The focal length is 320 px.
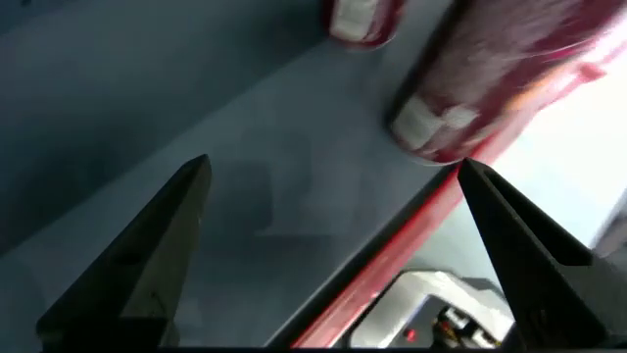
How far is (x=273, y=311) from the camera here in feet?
0.577

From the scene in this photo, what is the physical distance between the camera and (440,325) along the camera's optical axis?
3.149 feet

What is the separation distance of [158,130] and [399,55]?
18.8 cm

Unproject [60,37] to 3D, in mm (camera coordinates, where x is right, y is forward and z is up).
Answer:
(-186, 233, 107)

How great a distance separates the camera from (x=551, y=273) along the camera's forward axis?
0.079 metres

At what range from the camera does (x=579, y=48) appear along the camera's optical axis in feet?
0.418

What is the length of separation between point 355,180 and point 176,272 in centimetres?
13.8

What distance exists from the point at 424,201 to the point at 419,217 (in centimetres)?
1.3

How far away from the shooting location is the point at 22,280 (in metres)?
0.173

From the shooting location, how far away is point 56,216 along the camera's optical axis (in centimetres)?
18.7

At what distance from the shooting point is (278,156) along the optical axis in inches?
8.35

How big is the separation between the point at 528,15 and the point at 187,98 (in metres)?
0.198

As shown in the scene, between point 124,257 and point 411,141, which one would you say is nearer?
point 124,257

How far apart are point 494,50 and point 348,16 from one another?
122mm

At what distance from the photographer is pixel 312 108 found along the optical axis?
22.9 cm

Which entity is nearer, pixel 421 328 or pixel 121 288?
pixel 121 288

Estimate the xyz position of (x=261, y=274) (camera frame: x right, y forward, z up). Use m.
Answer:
(-0.030, 0.184, -0.052)

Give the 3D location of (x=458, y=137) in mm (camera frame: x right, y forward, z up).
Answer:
(86, 191, 27)

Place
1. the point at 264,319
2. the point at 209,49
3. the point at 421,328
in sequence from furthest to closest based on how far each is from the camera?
the point at 421,328, the point at 209,49, the point at 264,319

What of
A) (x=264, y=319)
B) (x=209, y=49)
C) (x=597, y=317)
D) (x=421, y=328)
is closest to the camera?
(x=597, y=317)

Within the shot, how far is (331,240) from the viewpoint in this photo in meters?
0.194

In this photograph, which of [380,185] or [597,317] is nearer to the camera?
[597,317]

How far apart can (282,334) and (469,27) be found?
17.3cm
